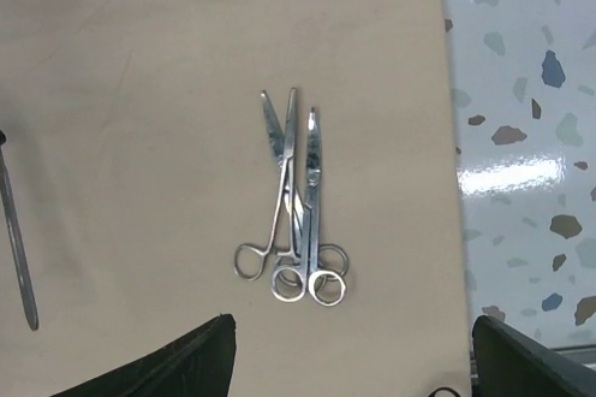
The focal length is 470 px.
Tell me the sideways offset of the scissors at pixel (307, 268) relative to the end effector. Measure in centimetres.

3.6 cm left

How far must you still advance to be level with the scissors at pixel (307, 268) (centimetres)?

About 13.7 cm

